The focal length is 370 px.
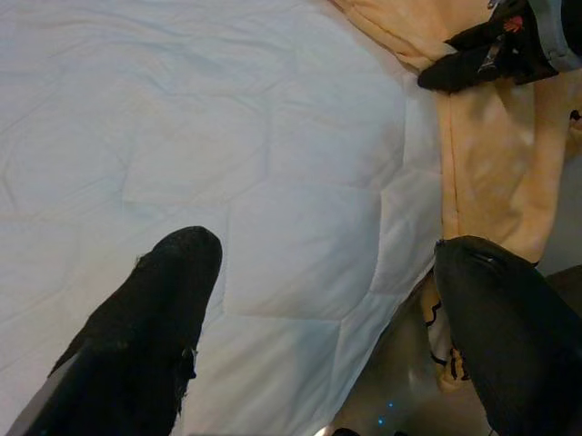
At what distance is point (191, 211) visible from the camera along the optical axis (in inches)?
11.71

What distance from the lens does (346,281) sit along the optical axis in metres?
0.291

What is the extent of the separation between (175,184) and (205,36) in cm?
18.3

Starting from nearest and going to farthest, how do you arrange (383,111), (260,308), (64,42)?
(260,308), (383,111), (64,42)

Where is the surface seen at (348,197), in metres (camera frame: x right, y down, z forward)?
(0.042, -0.017, 0.298)

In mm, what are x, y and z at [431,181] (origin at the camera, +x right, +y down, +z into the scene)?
(116, -32, 318)

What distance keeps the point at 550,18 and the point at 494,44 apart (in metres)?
0.038

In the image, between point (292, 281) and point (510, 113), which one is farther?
point (510, 113)

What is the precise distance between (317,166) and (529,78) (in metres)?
0.172

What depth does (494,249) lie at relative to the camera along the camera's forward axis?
8.4cm

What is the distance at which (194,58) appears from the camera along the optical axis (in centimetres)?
37.6

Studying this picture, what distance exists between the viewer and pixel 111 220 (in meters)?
0.299

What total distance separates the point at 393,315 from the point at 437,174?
0.134 metres

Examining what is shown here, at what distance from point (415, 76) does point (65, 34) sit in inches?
15.24

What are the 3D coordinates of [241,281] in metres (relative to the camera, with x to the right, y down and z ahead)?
(-0.040, 0.046, 0.274)

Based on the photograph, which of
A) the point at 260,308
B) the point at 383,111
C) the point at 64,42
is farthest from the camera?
the point at 64,42

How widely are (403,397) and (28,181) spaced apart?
881mm

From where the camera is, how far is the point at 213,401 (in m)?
0.256

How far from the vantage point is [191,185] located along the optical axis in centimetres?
30.8

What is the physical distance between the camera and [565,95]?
0.344 metres

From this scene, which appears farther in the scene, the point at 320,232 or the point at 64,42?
the point at 64,42

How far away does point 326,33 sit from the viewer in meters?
0.362

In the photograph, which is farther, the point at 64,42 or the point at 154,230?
the point at 64,42
